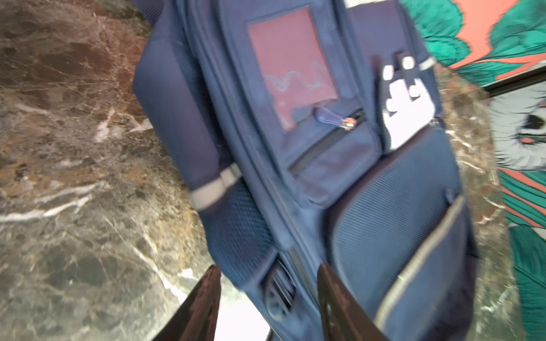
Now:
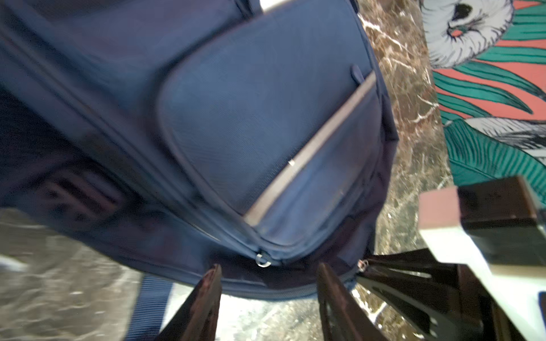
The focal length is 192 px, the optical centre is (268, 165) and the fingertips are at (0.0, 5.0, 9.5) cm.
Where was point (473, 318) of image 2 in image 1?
out of view
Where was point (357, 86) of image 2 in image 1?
[448, 207]
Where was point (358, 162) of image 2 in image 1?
[447, 279]
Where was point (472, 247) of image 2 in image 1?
out of view
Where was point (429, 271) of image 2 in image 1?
out of view
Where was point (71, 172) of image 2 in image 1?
[272, 269]
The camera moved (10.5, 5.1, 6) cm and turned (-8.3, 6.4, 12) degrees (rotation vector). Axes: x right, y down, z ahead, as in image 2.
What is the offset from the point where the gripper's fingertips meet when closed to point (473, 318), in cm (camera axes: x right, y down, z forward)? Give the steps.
In image 1: out of view, so can't triangulate
Depth ≈ 11.1 cm
Right of the camera ≈ 11.9 cm
Down from the camera ≈ 8.3 cm
Offset = (right, down, depth) − fingertips = (11.9, 8.3, 11.1) − (0.0, 5.0, 9.5) = (11.9, 3.3, 1.6) cm
Between the fingers? no
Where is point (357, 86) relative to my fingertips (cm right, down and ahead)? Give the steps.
In image 1: (448, 207)
Lens distortion: small, but non-square pixels can throw off triangulation
Depth ≈ 21.7 cm
Right of the camera ≈ 10.1 cm
Down from the camera ≈ -8.4 cm
Offset = (right, down, depth) − fingertips = (10.1, -8.4, 21.7) − (0.0, 5.0, 9.5) = (10.1, -13.4, 12.2) cm
Between the fingers? no
